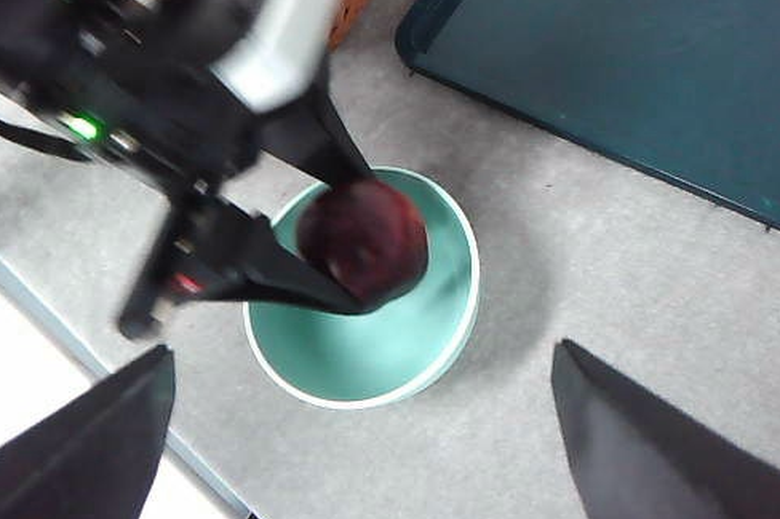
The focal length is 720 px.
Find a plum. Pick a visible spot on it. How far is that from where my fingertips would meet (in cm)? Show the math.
Where the fingertips would meet: pixel (368, 365), depth ≈ 12.3 cm
Plum: pixel (365, 240), depth ≈ 27.7 cm
Forward = object depth - fingertip depth = 27.7 - 12.3 = 15.4 cm
Right of the fingertips ≈ 0.0 cm
Down from the fingertips ≈ -1.1 cm
Straight-line distance = √(forward² + right² + down²) = √(15.4² + 0.0² + (-1.1)²) = 15.4 cm
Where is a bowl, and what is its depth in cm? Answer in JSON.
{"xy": [366, 347], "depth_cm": 38.3}
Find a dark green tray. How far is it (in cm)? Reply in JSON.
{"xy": [638, 35], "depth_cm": 40.2}
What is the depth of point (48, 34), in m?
0.195
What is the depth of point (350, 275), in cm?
27.5
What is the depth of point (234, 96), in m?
0.210
